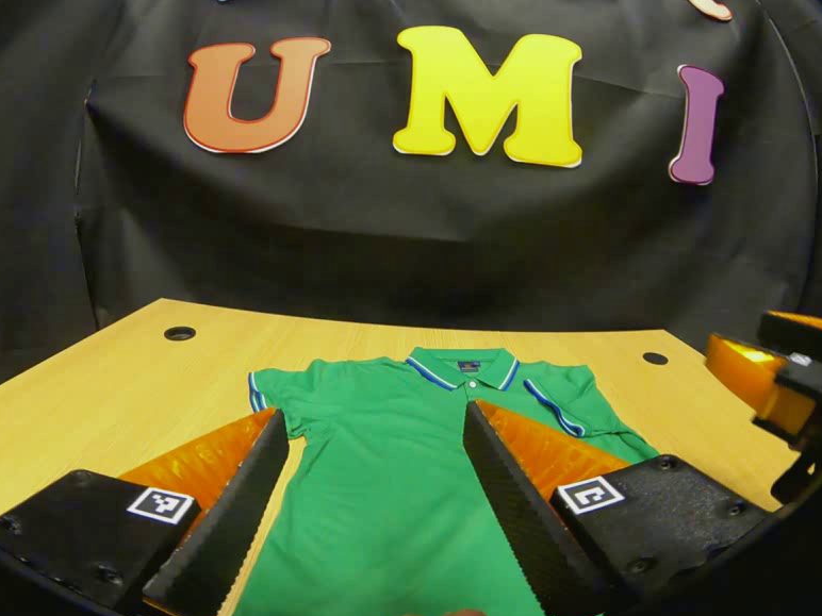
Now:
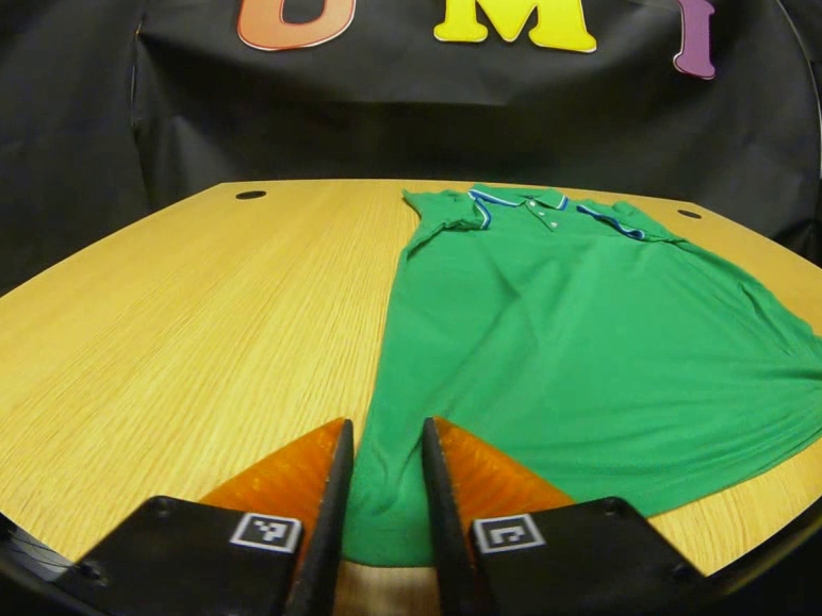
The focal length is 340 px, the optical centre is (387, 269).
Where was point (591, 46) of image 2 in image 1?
[575, 158]
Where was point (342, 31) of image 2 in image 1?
[291, 135]
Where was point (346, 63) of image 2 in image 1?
[294, 177]
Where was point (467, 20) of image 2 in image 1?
[433, 126]
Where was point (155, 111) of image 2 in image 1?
[101, 200]
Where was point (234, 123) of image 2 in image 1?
[177, 231]
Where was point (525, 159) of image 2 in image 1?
[485, 299]
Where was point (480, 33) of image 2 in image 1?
[447, 144]
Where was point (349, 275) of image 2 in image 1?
hidden
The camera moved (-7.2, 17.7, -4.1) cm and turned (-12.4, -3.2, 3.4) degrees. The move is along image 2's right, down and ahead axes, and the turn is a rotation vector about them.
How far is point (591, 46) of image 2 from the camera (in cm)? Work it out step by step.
In image 1: (575, 158)
Lens distortion: too large to triangulate
Estimated depth ≈ 45.3 cm
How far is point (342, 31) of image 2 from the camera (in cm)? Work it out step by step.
In image 1: (291, 135)
Lens distortion: too large to triangulate
Estimated depth ≈ 53.6 cm
